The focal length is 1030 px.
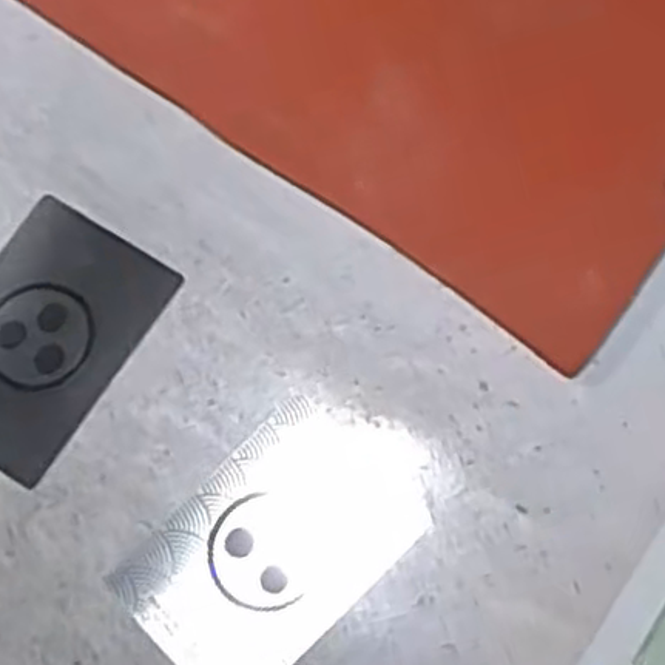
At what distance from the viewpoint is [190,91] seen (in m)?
0.386

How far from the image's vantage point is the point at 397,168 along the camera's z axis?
0.361m

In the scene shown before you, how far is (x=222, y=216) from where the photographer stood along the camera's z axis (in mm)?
371

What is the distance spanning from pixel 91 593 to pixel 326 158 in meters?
0.166

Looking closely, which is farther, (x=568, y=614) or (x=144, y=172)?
(x=144, y=172)

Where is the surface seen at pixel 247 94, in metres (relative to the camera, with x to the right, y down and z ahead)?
(-0.030, -0.085, 0.380)

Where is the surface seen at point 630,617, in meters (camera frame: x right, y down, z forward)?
(0.093, 0.089, 0.310)

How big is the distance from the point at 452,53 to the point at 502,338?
104 millimetres

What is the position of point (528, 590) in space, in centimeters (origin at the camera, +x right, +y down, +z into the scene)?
(6.2, 8.2, 31.8)

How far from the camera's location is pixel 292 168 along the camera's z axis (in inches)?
14.56

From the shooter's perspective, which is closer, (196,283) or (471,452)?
(471,452)

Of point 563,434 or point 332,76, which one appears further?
point 332,76

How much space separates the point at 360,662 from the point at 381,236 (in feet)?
0.466

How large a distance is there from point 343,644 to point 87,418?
0.114 metres

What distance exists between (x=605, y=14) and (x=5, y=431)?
0.827ft

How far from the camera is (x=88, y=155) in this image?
1.268 feet

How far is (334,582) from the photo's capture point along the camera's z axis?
32.8 cm

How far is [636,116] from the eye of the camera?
350 mm

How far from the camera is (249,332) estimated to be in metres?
0.358

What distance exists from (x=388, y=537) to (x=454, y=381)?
56 millimetres

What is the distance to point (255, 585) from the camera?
13.02 inches
